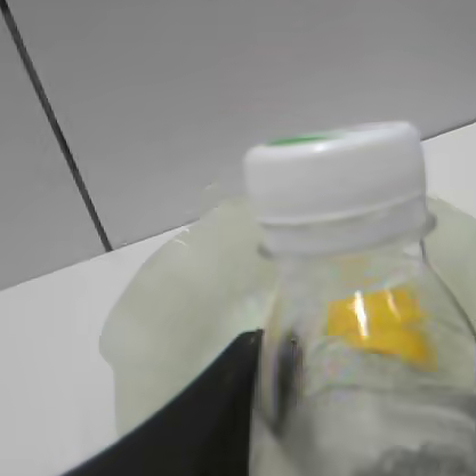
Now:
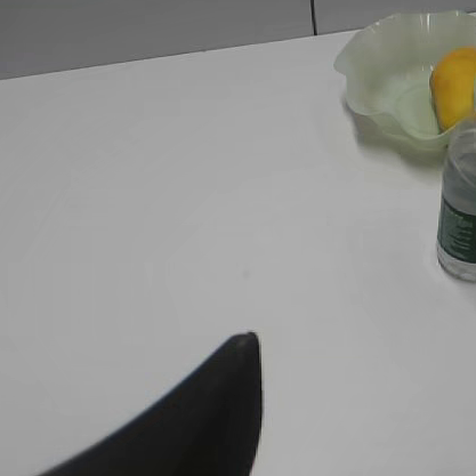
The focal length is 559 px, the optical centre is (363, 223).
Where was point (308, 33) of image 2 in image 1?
[96, 252]
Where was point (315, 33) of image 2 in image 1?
[108, 249]
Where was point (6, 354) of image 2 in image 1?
out of view
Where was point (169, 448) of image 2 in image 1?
on the gripper
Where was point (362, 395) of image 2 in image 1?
out of view
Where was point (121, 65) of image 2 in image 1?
out of view
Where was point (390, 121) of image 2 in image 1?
hidden
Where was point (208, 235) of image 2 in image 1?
out of view
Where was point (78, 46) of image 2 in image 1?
out of view
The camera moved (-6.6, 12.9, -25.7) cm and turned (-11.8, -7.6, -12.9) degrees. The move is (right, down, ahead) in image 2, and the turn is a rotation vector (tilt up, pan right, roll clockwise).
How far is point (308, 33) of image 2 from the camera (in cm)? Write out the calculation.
In image 1: (96, 252)
Lens distortion: small
Corrected for the turn = (96, 252) rotated by (11.8, 7.6, 12.9) degrees = (190, 88)
Shift in x = 190 - 308 = -118 px
Pixels from centre = 190 - 363 = -173 px
Depth = (focal length · move right - pixels from centre · move ahead) / shift = (559 · (-6.6) - (-173) · (-25.7)) / (-118) = (-3689.4 - 4446.1) / (-118) = -8135.5 / (-118) = 68.9 cm
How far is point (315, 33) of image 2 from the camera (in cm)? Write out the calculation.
In image 1: (108, 249)
Lens distortion: small
Corrected for the turn = (108, 249) rotated by (11.8, 7.6, 12.9) degrees = (202, 87)
Shift in x = 202 - 315 = -113 px
Pixels from centre = 202 - 363 = -161 px
Depth = (focal length · move right - pixels from centre · move ahead) / shift = (559 · (-6.6) - (-161) · (-25.7)) / (-113) = (-3689.4 - 4137.7) / (-113) = -7827.1 / (-113) = 69.3 cm
